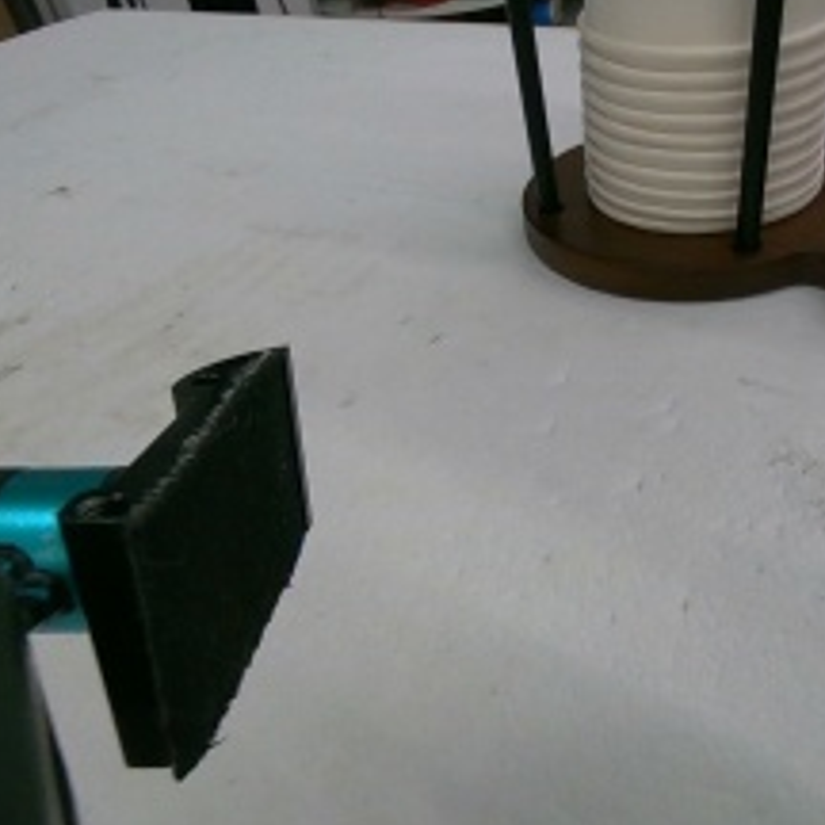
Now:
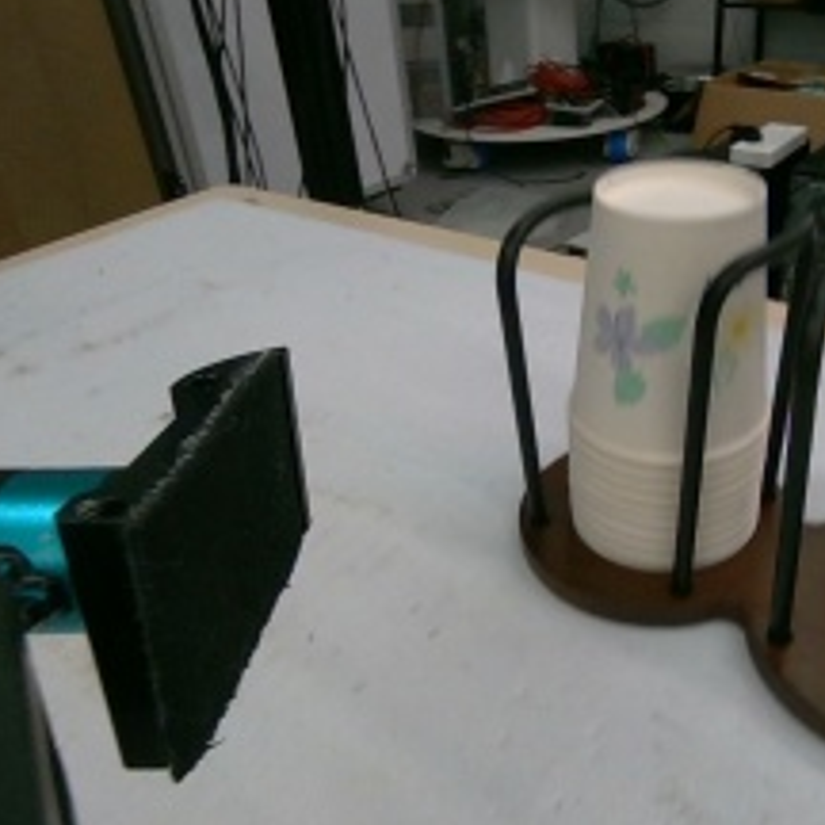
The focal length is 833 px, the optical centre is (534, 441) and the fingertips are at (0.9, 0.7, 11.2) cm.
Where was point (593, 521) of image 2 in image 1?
[624, 180]
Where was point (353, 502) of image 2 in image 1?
[310, 234]
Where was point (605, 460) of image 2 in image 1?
[640, 73]
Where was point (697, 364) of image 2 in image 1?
out of view
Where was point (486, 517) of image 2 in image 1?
[479, 229]
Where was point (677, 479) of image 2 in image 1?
[746, 79]
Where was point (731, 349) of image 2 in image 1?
out of view
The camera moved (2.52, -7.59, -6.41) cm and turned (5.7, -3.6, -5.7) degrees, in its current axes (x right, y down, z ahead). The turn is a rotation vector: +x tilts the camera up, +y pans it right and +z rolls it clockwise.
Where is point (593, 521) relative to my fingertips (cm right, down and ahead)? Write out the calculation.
In image 1: (624, 180)
Lens distortion: small
Without the rotation = (624, 180) rotated by (-5.7, 3.6, 5.7) degrees = (696, 279)
Shift in y = 279 − 521 = -242 px
Pixels from centre = 279 − 441 = -162 px
Depth = (focal length × move down − pixels from centre × move ahead) ÷ shift = (833 × (-7.59) − (-162) × (-6.41)) ÷ (-242) = (-6322.47 − 1038.42) ÷ (-242) = -7360.89 ÷ (-242) = 30.4 cm
Right of the camera = (x − centre x) × depth ÷ focal length = (593 − 534) × 30.4 ÷ 833 = 2.2 cm
Down from the camera = (y − centre y) × depth ÷ focal length = (521 − 441) × 30.4 ÷ 833 = 2.9 cm
Offset = (right, down, depth) − fingertips = (2.2, 2.9, 30.4) − (0.9, 0.7, 11.2) = (1.3, 2.2, 19.2) cm
Between the fingers? no
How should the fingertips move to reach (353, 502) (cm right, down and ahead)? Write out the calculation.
In image 1: (310, 234)
Lens distortion: small
Without the rotation = (310, 234) rotated by (-5.7, 3.6, 5.7) degrees = (386, 304)
Shift in y = 304 − 502 = -198 px
Pixels from centre = 304 − 441 = -137 px
Depth = (focal length × move down − pixels from centre × move ahead) ÷ shift = (833 × (-7.59) − (-137) × (-6.41)) ÷ (-198) = (-6322.47 − 878.17) ÷ (-198) = -7200.64 ÷ (-198) = 36.4 cm
Right of the camera = (x − centre x) × depth ÷ focal length = (353 − 534) × 36.4 ÷ 833 = -7.9 cm
Down from the camera = (y − centre y) × depth ÷ focal length = (502 − 441) × 36.4 ÷ 833 = 2.7 cm
Offset = (right, down, depth) − fingertips = (-7.9, 2.7, 36.4) − (0.9, 0.7, 11.2) = (-8.8, 2.0, 25.2) cm
Between the fingers? no
